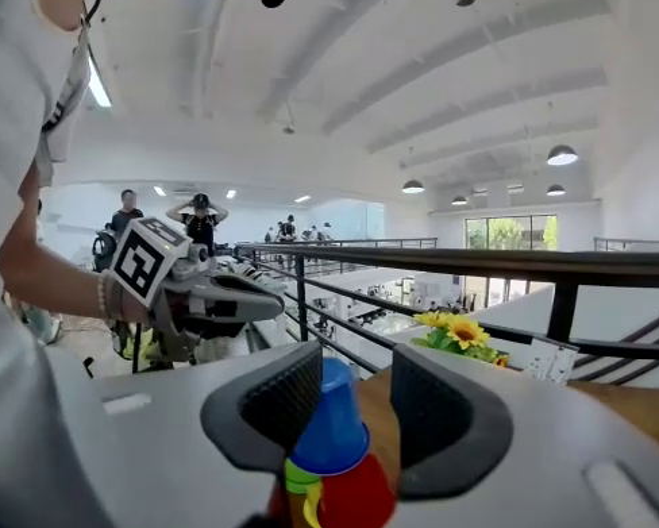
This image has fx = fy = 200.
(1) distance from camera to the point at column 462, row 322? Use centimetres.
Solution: Around 36.3 cm
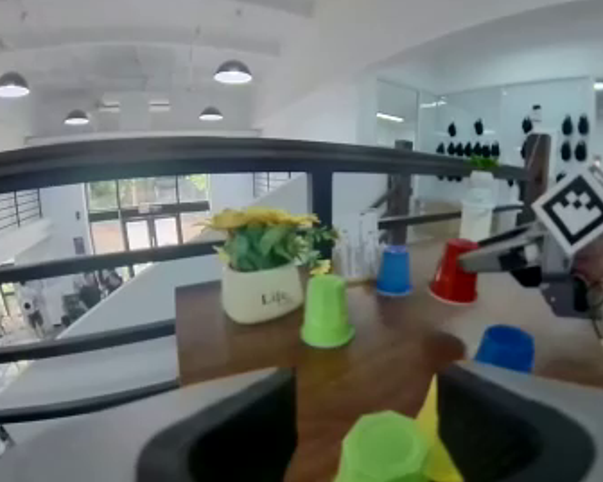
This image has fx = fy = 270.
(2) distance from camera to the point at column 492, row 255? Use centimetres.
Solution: Around 25.8 cm
